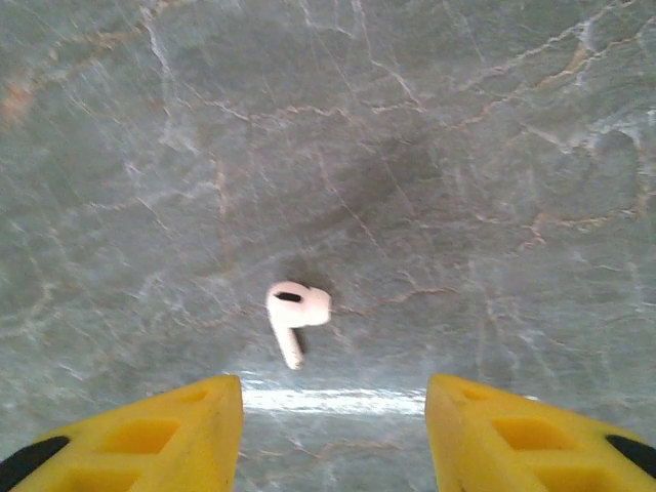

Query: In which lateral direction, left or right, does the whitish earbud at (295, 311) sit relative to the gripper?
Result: left
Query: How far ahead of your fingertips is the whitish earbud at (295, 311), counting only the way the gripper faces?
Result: 1.6 inches
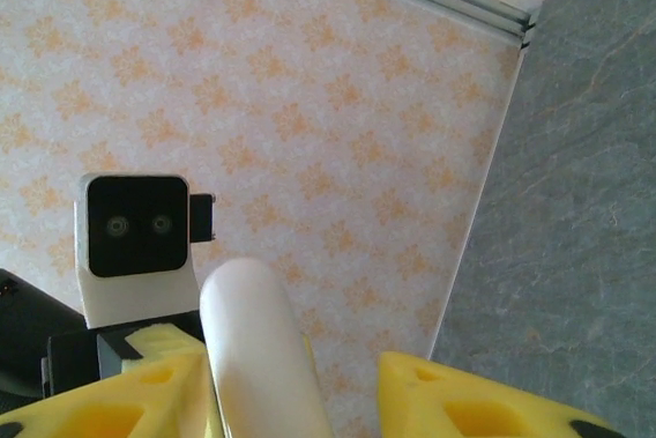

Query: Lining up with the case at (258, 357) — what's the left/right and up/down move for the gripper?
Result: left by 0.3 inches; up by 0.1 inches
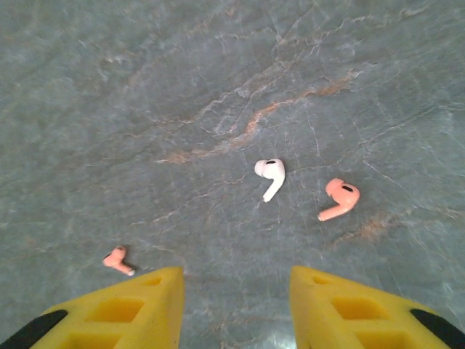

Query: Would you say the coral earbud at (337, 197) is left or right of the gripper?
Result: right
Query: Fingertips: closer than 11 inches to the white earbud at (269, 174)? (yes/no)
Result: yes
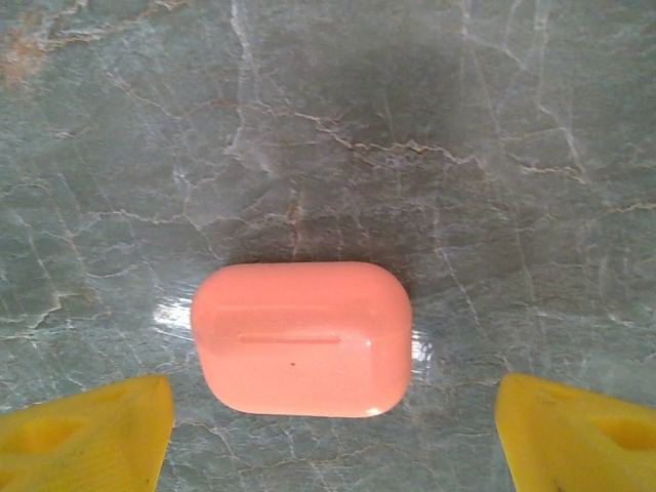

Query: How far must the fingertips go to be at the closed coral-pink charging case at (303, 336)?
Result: 0.6 inches
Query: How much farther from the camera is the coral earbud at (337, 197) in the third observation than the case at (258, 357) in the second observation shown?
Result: 3.7 inches
